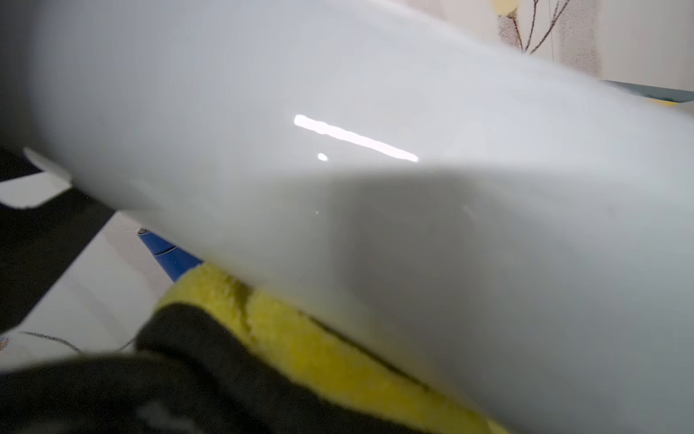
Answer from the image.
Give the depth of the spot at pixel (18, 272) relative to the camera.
2.4 inches

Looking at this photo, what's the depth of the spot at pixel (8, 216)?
2.4 inches

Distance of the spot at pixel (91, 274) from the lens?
17.8 inches

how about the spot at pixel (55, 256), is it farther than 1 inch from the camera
Yes

